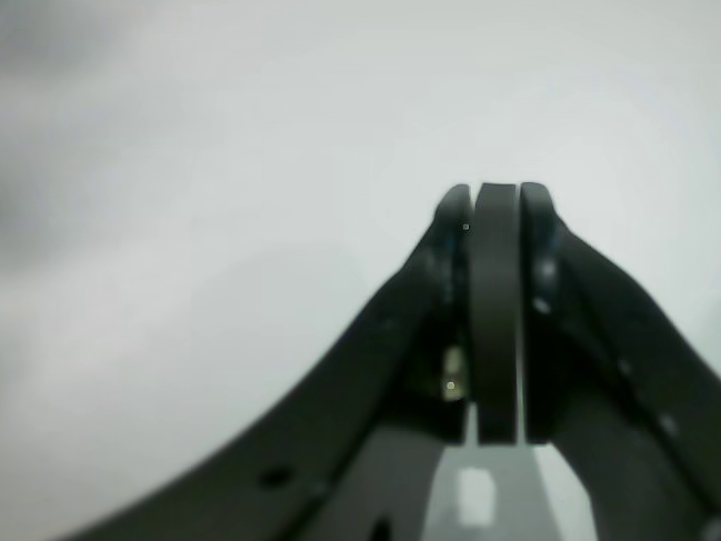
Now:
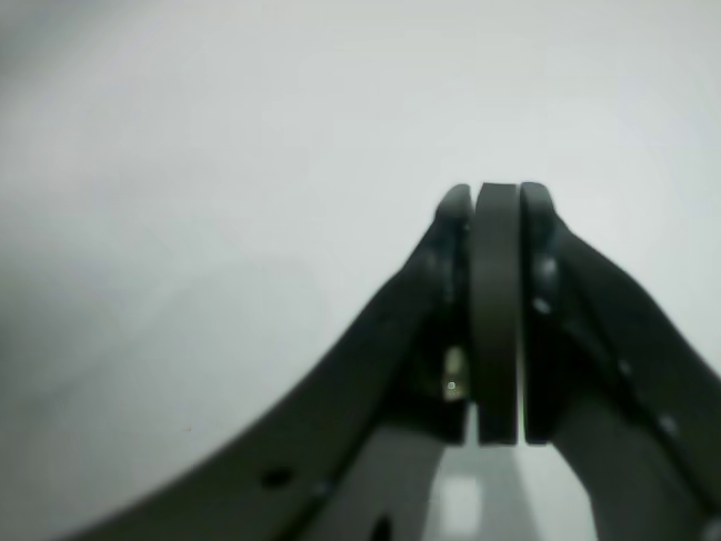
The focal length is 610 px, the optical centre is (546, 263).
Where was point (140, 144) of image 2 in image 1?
[43, 198]
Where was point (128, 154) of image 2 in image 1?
[30, 210]
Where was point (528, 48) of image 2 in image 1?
[484, 72]
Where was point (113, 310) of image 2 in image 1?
[18, 389]
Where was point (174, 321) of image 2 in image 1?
[87, 400]
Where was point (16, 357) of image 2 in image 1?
out of view
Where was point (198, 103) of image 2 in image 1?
[108, 148]
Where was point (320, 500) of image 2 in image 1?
on the gripper
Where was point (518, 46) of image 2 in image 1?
[472, 70]
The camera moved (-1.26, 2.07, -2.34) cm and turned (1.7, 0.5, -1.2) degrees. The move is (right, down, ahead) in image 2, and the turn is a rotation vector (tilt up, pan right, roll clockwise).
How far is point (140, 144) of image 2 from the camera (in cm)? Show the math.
In image 1: (43, 198)
Lens distortion: small
Corrected for the turn = (43, 198) rotated by (-1.7, -0.5, 1.2) degrees = (37, 205)
Disparity in x = 37 - 140 = -103 px
Pixels from centre = 37 - 546 = -509 px
Depth = (focal length * move right - pixels from centre * move ahead) / disparity = (610 * (-1.26) - (-509) * (-2.34)) / (-103) = (-768.6 - 1191.06) / (-103) = -1959.66 / (-103) = 19.0 cm
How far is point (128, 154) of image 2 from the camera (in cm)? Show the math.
In image 1: (30, 210)
Lens distortion: small
Corrected for the turn = (30, 210) rotated by (-1.7, -0.5, 1.2) degrees = (23, 217)
Disparity in x = 23 - 128 = -105 px
Pixels from centre = 23 - 546 = -523 px
Depth = (focal length * move right - pixels from centre * move ahead) / disparity = (610 * (-1.26) - (-523) * (-2.34)) / (-105) = (-768.6 - 1223.82) / (-105) = -1992.42 / (-105) = 19.0 cm
